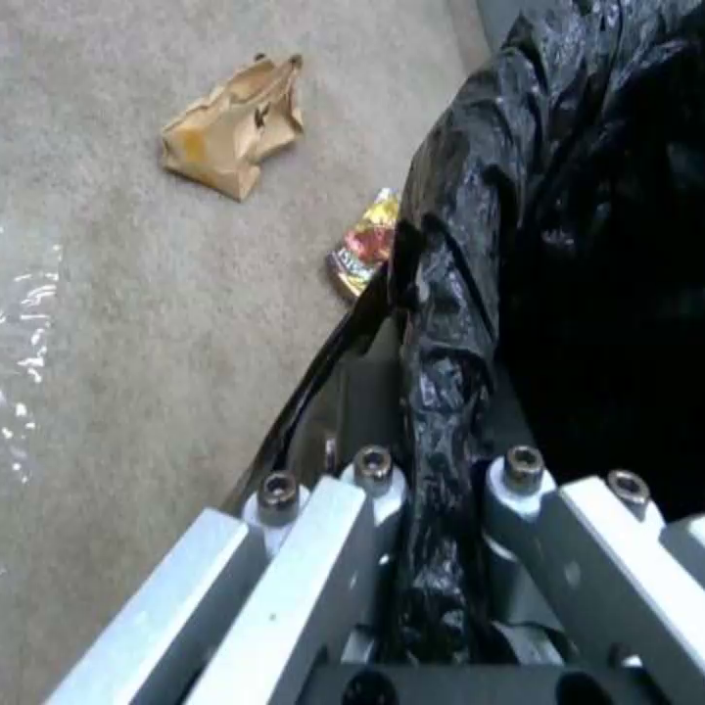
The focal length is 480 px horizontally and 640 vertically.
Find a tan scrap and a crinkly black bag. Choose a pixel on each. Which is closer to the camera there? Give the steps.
Tan scrap: pixel (233, 126), depth ≈ 50.1 cm
Crinkly black bag: pixel (649, 245), depth ≈ 18.3 cm
Comparison: 18.3 < 50.1
Closer to the camera: crinkly black bag
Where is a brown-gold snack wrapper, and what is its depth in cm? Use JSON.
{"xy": [363, 245], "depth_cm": 57.9}
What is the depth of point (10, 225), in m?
0.37
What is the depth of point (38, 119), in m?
0.42
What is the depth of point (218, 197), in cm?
49.8
